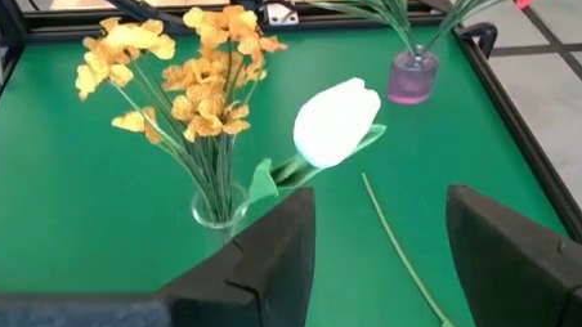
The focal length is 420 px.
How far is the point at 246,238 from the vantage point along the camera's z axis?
78 mm

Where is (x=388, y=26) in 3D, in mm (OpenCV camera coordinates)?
(178, -251, 738)

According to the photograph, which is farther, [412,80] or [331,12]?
[331,12]

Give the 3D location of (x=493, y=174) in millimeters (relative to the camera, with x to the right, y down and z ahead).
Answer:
(271, 15, 536)

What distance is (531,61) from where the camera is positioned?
193.8cm

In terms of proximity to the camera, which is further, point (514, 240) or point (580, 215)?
point (580, 215)

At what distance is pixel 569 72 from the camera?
1.883 meters

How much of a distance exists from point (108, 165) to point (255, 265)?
53.7cm

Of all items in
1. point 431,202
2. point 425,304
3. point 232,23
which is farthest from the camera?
point 431,202

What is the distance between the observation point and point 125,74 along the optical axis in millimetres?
268

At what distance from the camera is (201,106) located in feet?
0.887

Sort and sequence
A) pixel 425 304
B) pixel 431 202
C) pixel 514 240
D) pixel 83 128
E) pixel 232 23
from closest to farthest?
pixel 514 240 → pixel 232 23 → pixel 425 304 → pixel 431 202 → pixel 83 128

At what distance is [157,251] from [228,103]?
0.840 ft

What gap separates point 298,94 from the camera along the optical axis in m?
0.632

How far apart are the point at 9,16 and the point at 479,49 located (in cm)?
75.0

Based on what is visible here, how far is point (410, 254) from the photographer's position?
469 mm

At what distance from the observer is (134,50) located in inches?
10.62

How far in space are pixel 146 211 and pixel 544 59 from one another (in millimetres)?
2106

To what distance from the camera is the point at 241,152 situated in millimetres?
564

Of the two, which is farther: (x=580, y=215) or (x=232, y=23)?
(x=580, y=215)

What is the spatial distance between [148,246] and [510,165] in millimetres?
466

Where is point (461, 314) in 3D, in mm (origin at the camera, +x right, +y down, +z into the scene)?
(177, 157, 427)

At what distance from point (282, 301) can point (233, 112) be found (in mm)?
215
